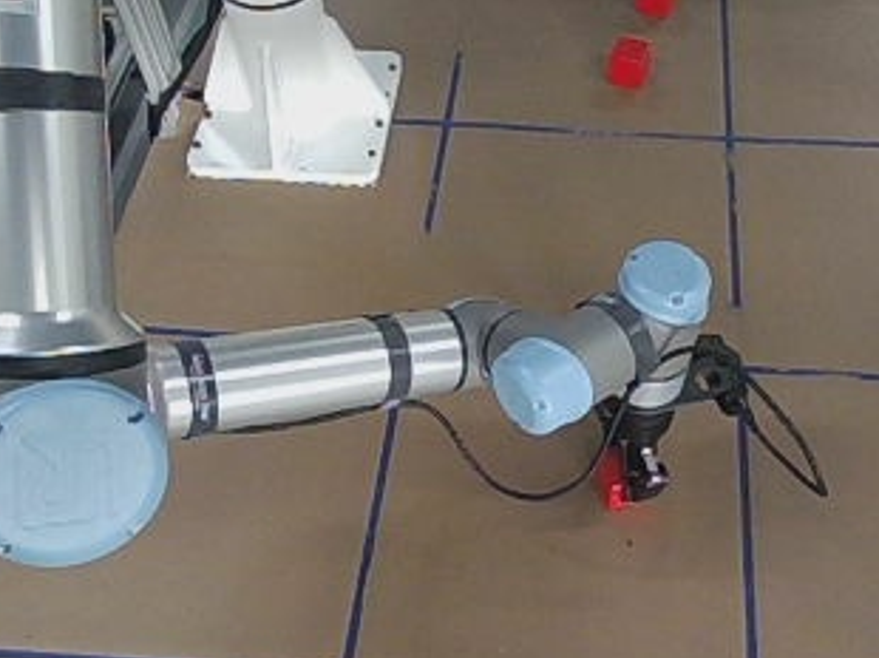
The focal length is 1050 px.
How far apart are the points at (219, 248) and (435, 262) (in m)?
0.280
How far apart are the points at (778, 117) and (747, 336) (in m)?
0.404
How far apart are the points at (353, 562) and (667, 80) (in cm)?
86.0
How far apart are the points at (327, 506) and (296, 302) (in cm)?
29.8
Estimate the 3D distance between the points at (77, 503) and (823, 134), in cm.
117.1
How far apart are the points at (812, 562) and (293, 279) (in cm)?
71.2
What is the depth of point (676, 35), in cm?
160.5
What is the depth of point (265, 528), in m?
1.116
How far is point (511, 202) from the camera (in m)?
1.395
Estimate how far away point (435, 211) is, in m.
1.388
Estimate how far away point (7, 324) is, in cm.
59.2
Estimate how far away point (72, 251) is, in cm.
60.1
